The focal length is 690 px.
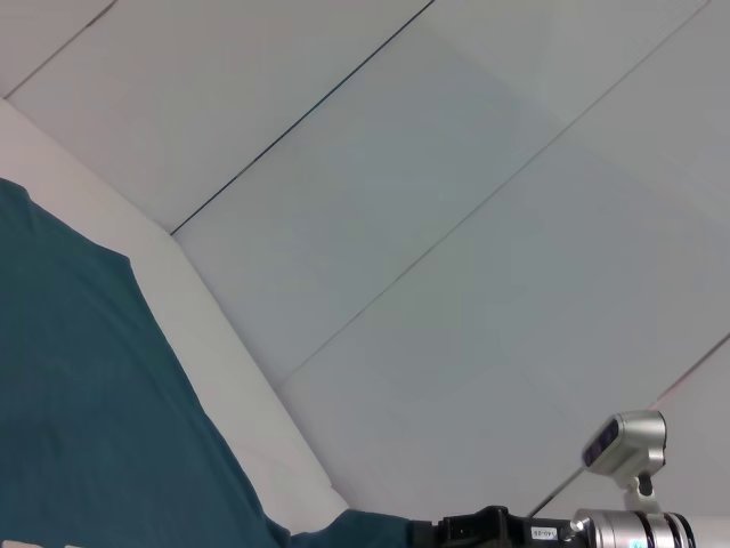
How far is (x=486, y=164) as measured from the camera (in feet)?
3.618

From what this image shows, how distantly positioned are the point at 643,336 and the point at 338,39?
70.1cm

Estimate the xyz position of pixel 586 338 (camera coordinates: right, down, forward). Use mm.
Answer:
(304, 80, 929)

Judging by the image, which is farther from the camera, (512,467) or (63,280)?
(512,467)

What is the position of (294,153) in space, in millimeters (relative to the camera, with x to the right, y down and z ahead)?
(-113, -225, 1247)

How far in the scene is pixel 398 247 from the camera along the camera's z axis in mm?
1103

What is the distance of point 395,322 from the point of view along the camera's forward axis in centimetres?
105.2

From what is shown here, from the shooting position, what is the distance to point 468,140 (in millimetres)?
1133

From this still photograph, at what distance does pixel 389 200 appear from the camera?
114.3cm

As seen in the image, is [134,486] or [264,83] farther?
[264,83]

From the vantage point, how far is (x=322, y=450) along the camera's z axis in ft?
3.309

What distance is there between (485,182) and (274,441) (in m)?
0.519

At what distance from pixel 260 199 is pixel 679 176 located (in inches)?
26.51

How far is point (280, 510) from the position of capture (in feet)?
2.282

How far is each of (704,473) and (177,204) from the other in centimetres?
91.2

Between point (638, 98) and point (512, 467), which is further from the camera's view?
point (638, 98)

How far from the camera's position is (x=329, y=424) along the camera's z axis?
3.358 feet

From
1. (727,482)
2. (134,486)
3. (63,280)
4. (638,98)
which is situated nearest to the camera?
(134,486)

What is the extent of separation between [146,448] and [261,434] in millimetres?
311

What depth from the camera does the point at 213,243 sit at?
4.064 ft

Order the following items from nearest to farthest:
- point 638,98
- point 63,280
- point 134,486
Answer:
point 134,486 → point 63,280 → point 638,98

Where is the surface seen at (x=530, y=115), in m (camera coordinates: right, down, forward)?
(0.274, -0.259, 1.109)

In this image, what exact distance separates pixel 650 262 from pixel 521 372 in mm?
227
